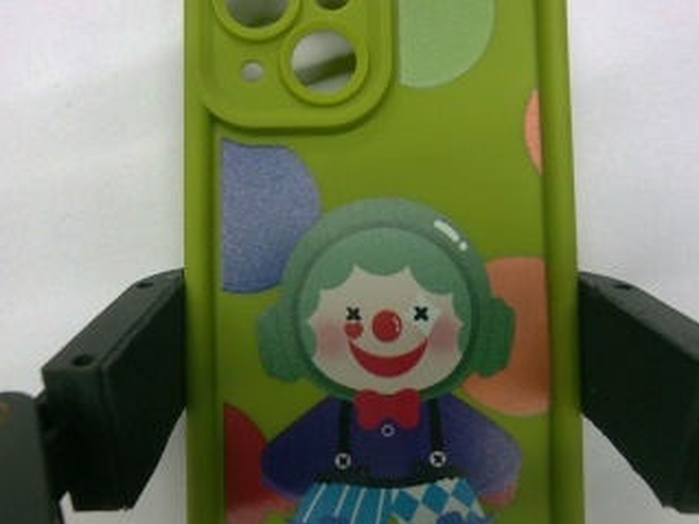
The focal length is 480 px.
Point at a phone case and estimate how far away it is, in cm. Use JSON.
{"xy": [380, 242], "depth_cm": 8.1}
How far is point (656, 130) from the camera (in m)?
0.109
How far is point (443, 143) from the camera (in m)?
0.082
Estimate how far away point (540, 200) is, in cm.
8.2
